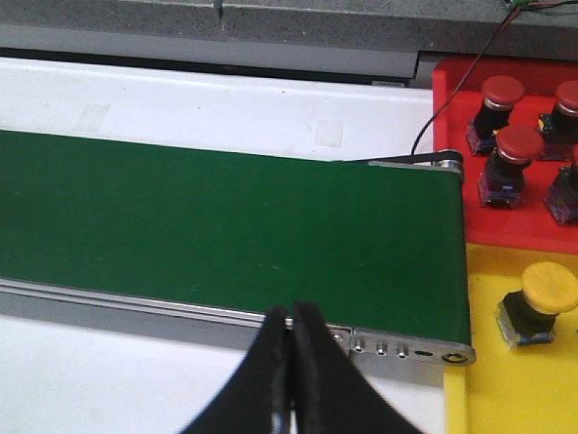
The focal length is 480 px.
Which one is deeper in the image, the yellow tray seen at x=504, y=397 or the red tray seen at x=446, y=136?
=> The more distant is the red tray.
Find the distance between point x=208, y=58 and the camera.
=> Somewhere near 59.1 centimetres.
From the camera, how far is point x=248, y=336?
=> 39.5 centimetres from the camera.
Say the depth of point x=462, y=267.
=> The camera is 34.6 centimetres from point x=462, y=267.
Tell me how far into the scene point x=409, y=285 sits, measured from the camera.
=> About 33.8 centimetres.
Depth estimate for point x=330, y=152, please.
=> I'd say 51.3 centimetres.
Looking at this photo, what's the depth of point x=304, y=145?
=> Looks like 52.0 centimetres.
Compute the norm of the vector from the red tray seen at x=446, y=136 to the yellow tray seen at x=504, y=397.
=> roughly 24.3 centimetres
